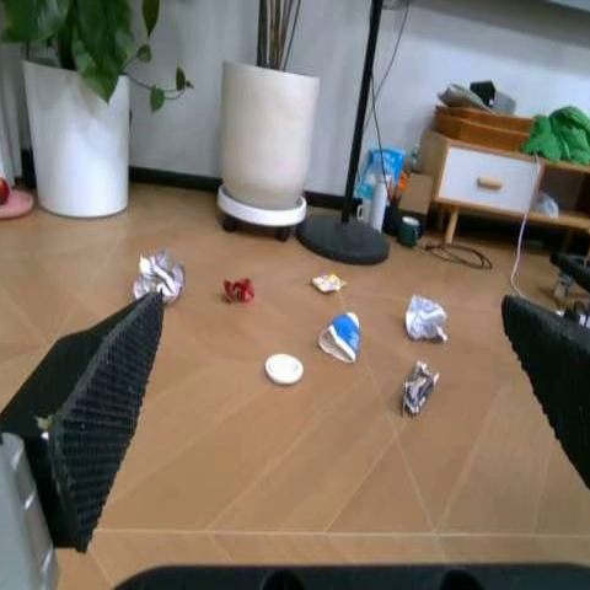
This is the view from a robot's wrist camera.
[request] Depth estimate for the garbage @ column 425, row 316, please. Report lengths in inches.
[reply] 48.1
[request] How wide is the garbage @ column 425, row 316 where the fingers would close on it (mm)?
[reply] 119
